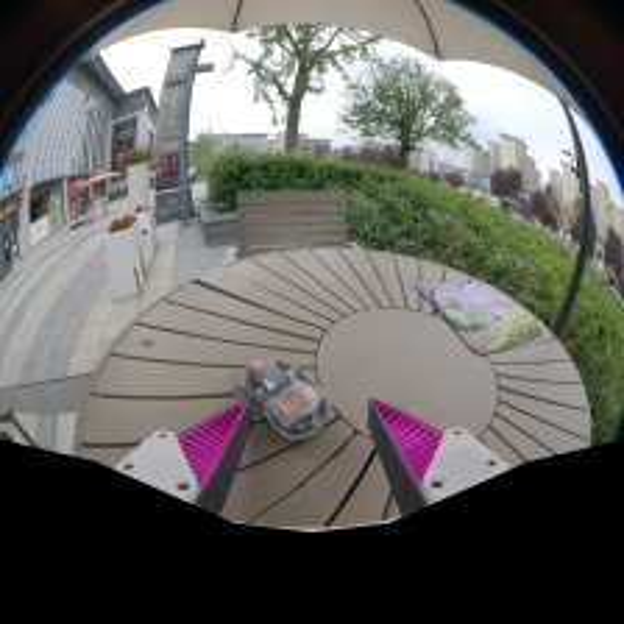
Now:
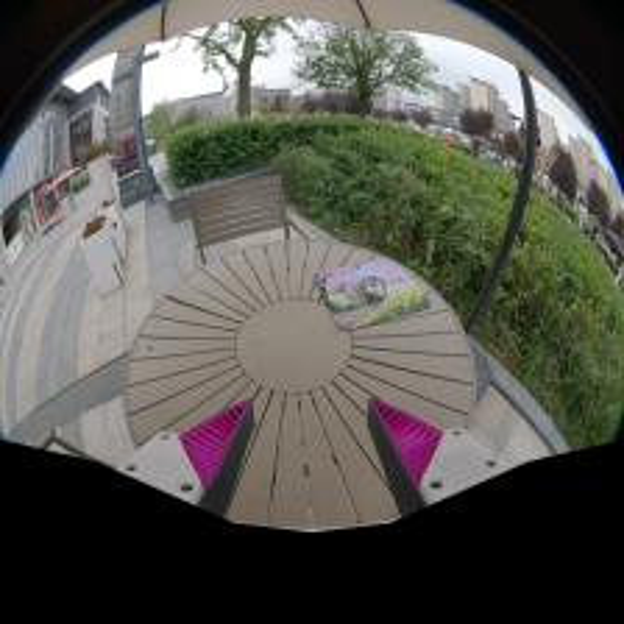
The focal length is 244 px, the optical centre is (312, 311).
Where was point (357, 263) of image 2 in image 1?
[459, 282]
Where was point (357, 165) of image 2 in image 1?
[405, 213]
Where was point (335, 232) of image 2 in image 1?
hidden
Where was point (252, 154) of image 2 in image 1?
hidden
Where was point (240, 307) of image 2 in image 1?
[321, 310]
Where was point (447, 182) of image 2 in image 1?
[494, 234]
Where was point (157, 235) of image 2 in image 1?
[187, 255]
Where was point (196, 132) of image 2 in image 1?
[243, 156]
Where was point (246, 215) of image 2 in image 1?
[301, 231]
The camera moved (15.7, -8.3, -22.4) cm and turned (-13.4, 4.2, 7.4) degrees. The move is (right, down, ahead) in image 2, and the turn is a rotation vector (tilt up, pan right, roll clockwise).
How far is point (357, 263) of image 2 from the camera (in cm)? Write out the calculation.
Match in image 1: (459, 282)
Lens distortion: too large to triangulate
Estimated depth ≈ 72.0 cm
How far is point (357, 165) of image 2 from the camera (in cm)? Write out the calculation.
Match in image 1: (405, 213)
Lens distortion: too large to triangulate
Estimated depth ≈ 229.1 cm
